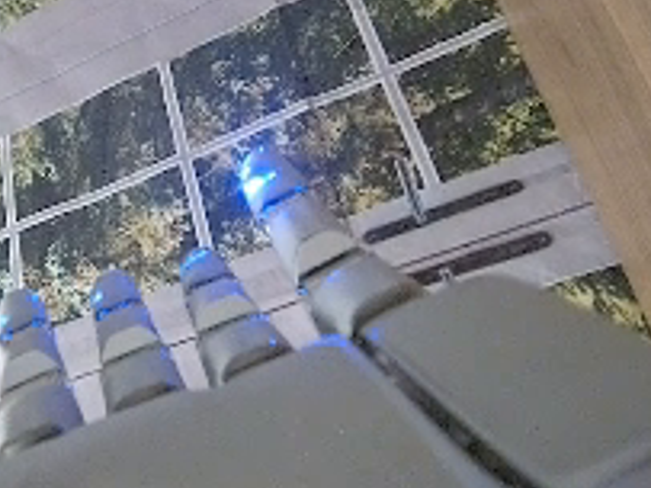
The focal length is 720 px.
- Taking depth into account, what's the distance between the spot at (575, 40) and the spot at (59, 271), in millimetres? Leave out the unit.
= 457
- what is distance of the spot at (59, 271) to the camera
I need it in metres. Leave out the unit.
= 0.662
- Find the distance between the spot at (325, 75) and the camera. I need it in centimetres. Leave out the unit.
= 69.2
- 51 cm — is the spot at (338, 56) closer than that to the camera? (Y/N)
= N
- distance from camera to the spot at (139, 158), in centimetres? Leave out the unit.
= 69.4
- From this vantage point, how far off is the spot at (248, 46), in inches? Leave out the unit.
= 28.3
